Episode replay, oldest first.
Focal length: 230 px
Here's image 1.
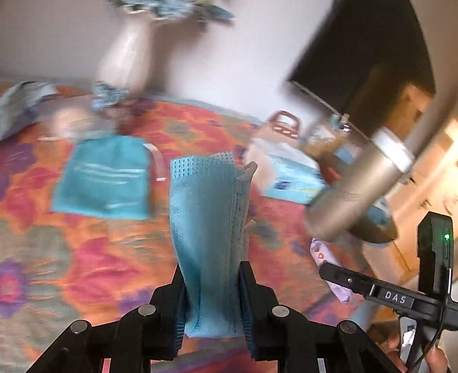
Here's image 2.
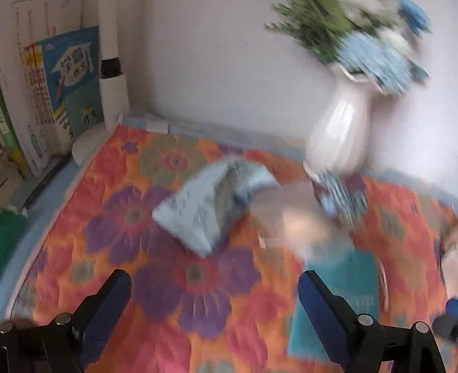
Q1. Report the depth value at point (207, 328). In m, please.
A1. 0.155 metres, roughly.

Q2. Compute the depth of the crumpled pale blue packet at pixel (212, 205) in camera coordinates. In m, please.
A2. Around 0.205 metres.

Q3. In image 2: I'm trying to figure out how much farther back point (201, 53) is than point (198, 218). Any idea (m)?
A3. Around 0.139 metres deeper.

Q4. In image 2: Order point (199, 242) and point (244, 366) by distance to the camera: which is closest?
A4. It's point (244, 366).

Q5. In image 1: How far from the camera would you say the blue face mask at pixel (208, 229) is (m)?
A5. It's about 0.095 metres away.

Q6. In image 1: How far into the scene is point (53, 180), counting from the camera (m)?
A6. Approximately 0.175 metres.

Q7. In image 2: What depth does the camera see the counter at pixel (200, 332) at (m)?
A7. About 0.152 metres from the camera.

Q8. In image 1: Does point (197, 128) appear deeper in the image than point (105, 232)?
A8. Yes

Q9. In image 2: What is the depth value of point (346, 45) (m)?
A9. That's 0.189 metres.

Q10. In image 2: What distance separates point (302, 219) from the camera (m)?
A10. Point (302, 219) sits about 0.206 metres away.

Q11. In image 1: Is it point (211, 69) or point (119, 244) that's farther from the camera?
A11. Point (211, 69).

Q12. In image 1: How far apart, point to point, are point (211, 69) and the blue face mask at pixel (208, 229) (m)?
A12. They're about 0.486 metres apart.

